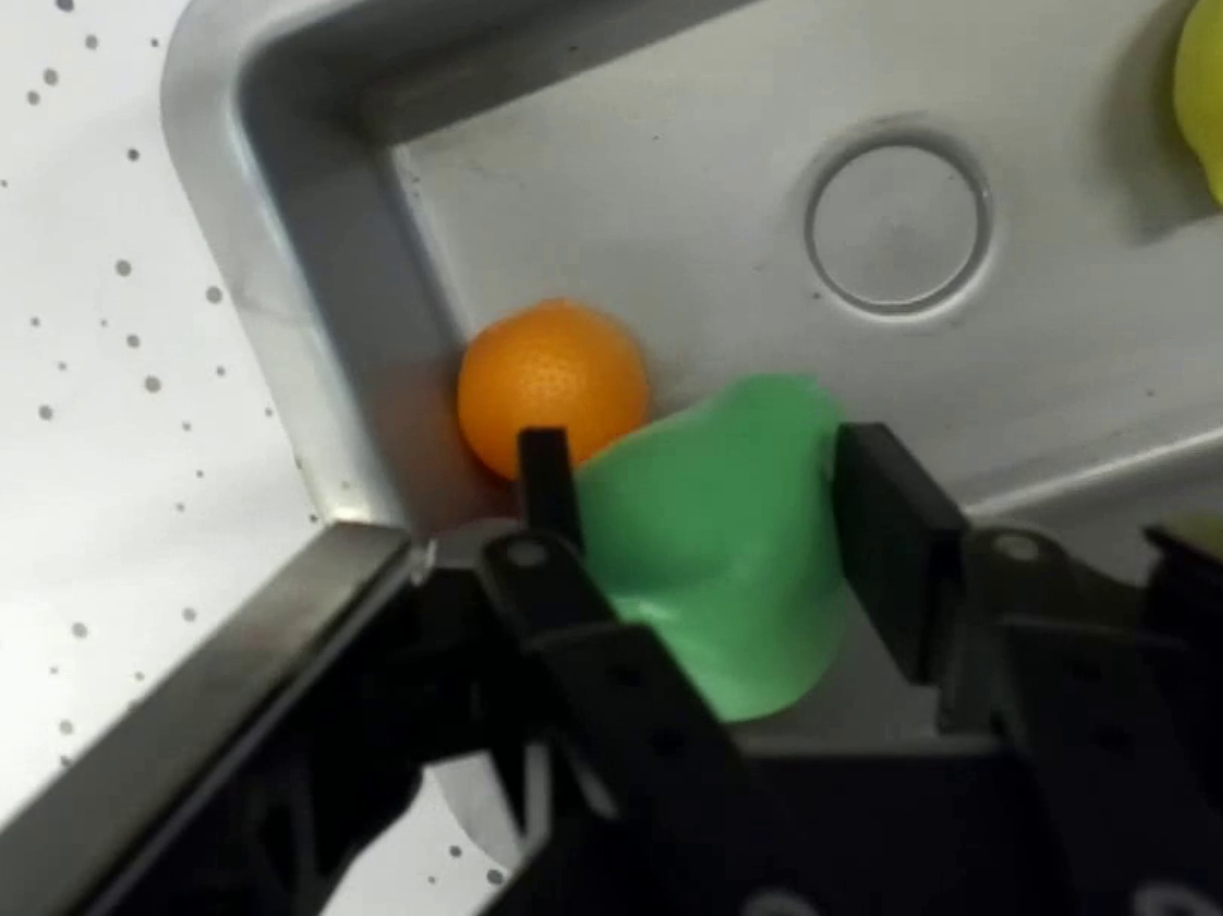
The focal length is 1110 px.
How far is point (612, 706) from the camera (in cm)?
9.2
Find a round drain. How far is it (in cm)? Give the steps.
Position in the image: (897, 221)
Opposite edges: (808, 250), (985, 199)
Size in pixels = sqrt((985 - 808)^2 + (250 - 199)^2) = 184 px
Physical size ≈ 3.7 cm
Depth = focal length * physical size / size in pixels = 1110 * 3.7 / 184 = 22.3 cm
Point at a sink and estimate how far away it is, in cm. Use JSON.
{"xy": [683, 193], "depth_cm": 23.9}
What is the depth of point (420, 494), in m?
0.209
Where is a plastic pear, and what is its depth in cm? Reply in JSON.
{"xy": [734, 569], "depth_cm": 13.8}
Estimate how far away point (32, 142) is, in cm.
20.2
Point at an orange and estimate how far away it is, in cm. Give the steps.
Position in the image: (556, 371)
Opposite edges: (454, 409), (645, 362)
Size in pixels = sqrt((645 - 454)^2 + (409 - 362)^2) = 197 px
Physical size ≈ 4.1 cm
Depth = focal length * physical size / size in pixels = 1110 * 4.1 / 197 = 23.1 cm
